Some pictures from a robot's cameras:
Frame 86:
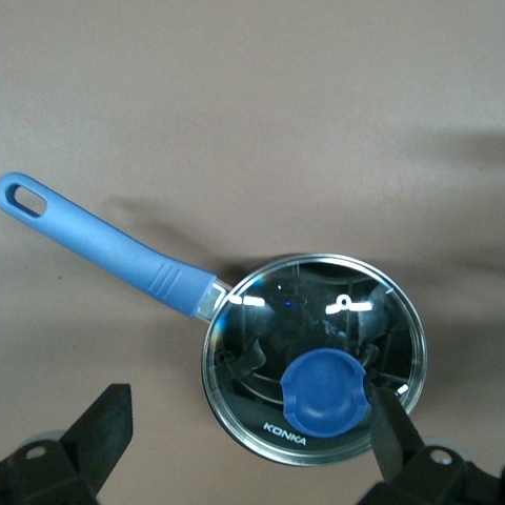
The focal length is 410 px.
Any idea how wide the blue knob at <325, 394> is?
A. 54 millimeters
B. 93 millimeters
A. 54 millimeters
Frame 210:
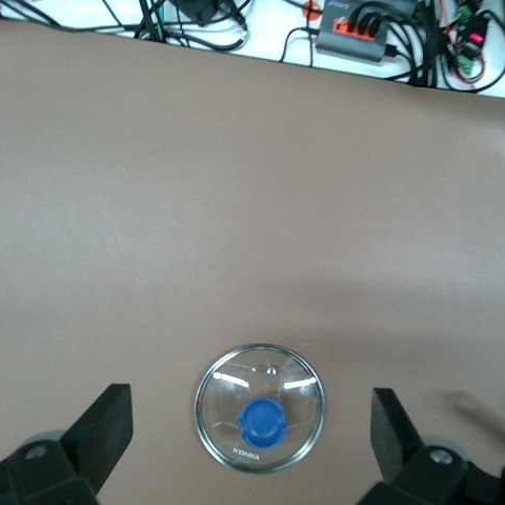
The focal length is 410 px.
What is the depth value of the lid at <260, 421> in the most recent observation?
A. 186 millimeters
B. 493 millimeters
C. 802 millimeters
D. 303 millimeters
B. 493 millimeters
